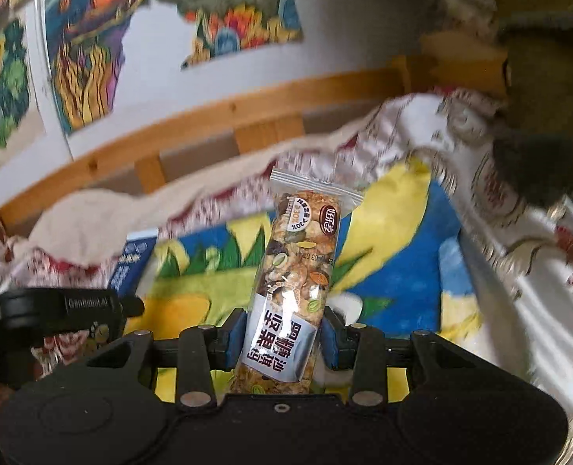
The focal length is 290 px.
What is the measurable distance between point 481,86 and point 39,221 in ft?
2.59

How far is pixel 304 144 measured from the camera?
1.384 ft

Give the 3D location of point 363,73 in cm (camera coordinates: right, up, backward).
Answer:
(13.3, 27.9, -44.8)

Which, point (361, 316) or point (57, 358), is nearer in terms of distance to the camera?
point (361, 316)

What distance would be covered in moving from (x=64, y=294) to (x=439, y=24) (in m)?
0.61

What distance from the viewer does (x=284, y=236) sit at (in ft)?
0.43

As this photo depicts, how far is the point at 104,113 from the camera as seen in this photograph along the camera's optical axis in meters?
0.47

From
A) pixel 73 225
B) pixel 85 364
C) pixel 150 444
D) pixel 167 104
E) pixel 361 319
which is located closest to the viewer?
pixel 150 444

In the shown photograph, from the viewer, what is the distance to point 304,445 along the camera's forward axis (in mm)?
42

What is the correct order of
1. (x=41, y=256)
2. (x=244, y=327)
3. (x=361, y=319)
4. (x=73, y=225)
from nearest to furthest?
(x=244, y=327) → (x=361, y=319) → (x=41, y=256) → (x=73, y=225)

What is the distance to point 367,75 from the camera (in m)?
0.45

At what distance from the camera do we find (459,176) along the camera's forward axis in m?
0.24

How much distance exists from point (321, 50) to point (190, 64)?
0.800 feet

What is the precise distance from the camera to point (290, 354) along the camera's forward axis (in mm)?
110

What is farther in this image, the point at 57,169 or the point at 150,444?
the point at 57,169

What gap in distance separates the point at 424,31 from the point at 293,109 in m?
0.32

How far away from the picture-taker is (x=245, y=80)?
48.5 centimetres

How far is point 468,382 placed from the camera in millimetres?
54

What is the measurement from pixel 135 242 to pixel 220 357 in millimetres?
218

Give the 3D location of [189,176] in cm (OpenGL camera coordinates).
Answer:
(-15.3, 8.9, -44.1)

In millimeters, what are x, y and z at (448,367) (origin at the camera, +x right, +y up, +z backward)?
(47, -39, -69)

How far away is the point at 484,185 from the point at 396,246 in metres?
0.10

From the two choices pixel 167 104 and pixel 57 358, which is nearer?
pixel 57 358
